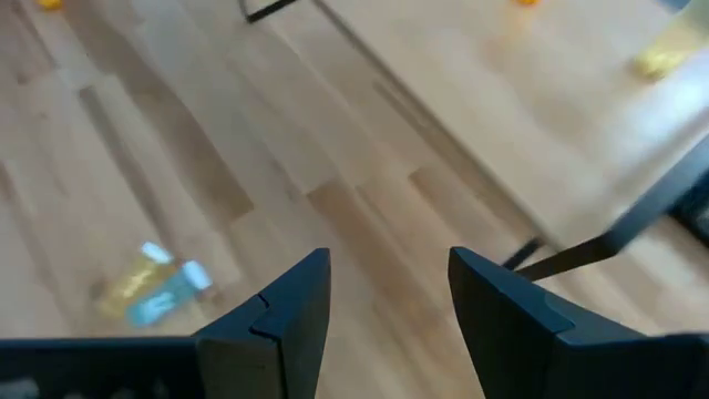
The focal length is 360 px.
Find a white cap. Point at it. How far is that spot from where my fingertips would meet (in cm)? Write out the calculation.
Where the fingertips would meet: pixel (396, 261), depth ≈ 10.9 cm
White cap: pixel (195, 273), depth ≈ 31.9 cm
Ahead = object depth - fingertip depth = 31.9 - 10.9 = 21.0 cm
Right of the fingertips ≈ -15.9 cm
Down from the fingertips ≈ 4.7 cm
Straight-line distance = sqrt(ahead^2 + right^2 + down^2) = sqrt(21.0^2 + (-15.9)^2 + 4.7^2) = 26.8 cm
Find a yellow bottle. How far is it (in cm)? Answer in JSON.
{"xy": [153, 267], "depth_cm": 32.1}
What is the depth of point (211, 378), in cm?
3.8
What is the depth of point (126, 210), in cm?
34.0
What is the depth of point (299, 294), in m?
0.074
